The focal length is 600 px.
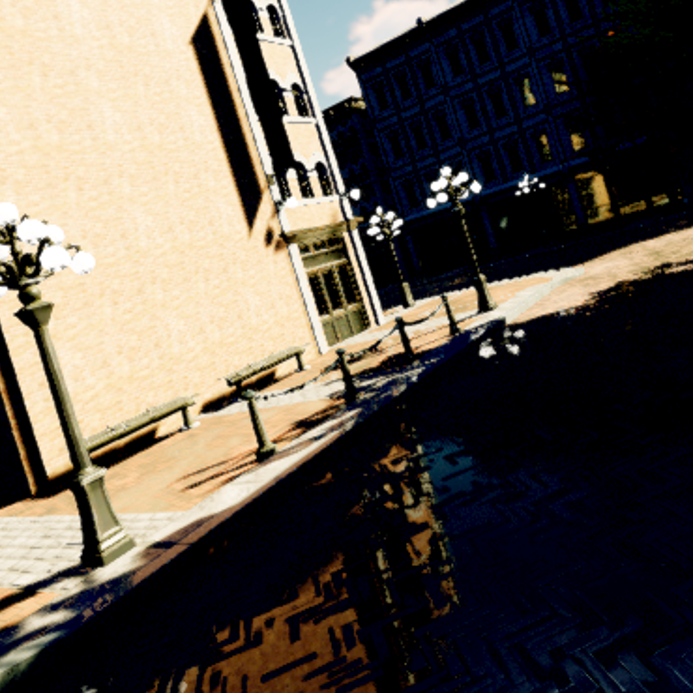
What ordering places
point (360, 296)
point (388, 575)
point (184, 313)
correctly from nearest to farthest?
1. point (388, 575)
2. point (184, 313)
3. point (360, 296)

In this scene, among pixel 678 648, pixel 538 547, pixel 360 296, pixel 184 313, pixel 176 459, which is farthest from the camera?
pixel 360 296

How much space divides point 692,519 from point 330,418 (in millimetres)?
5767

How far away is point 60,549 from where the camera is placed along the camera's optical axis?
7.42m

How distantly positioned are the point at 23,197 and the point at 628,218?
2600cm

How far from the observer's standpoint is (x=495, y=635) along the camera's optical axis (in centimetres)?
363

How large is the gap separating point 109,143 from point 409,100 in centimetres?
2377

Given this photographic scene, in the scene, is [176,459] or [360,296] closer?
[176,459]

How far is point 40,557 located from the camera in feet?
24.3

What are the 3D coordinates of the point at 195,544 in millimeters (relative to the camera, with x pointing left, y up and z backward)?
(1399, -1807, -6211)

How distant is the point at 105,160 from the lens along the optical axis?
40.2 feet

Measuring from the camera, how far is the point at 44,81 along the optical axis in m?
11.4

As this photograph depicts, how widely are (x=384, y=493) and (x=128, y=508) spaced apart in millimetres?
3756

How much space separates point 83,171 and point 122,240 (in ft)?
5.01

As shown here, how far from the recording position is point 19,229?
19.3ft

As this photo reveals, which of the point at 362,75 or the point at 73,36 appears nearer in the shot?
the point at 73,36

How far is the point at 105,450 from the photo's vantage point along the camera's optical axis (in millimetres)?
11621

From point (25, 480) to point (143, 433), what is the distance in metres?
2.06

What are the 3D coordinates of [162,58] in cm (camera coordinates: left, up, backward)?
(435, 680, -1363)

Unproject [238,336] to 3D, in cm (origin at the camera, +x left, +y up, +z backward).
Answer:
(246, 34, -1435)

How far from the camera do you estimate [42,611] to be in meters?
5.88

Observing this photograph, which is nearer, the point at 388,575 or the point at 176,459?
the point at 388,575

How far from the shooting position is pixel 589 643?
10.8 ft
